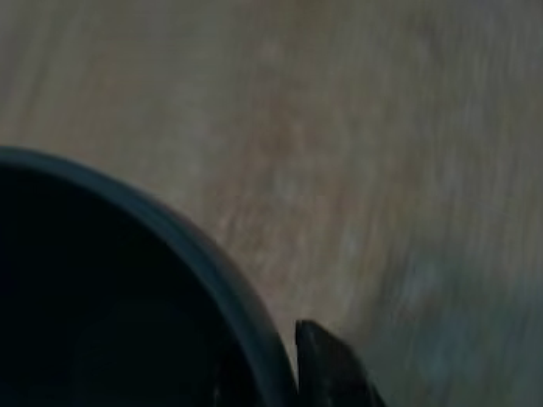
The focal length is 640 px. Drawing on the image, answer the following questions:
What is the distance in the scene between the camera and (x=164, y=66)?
0.879 ft

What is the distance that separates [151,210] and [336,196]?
0.123m

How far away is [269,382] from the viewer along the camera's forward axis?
3.17 inches

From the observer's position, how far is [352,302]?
0.185 metres

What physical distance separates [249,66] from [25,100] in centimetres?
12.5

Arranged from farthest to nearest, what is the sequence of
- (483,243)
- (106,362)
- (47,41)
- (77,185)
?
(47,41) → (483,243) → (106,362) → (77,185)

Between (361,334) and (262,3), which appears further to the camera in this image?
(262,3)

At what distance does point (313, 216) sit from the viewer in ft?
0.669

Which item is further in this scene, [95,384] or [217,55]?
[217,55]

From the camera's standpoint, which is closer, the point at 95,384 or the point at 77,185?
the point at 77,185

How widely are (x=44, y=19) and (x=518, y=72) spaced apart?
23.7 centimetres

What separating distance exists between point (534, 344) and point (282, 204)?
0.286ft

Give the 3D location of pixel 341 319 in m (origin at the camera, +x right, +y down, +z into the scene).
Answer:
(0.020, 0.034, 0.184)

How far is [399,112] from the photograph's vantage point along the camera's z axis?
20.6 cm

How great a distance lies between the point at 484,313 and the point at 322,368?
97 mm

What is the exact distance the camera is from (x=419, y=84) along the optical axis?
0.207 meters

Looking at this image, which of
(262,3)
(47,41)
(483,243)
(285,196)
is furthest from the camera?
(47,41)

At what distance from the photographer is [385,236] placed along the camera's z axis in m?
0.190

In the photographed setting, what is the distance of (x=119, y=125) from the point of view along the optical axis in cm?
26.5

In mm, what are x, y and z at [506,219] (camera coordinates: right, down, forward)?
(62, 5, 176)

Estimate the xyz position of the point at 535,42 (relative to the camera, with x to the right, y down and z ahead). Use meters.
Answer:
(0.076, -0.046, 0.195)

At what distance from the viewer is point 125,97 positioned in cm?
27.1

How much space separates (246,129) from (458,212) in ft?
0.275
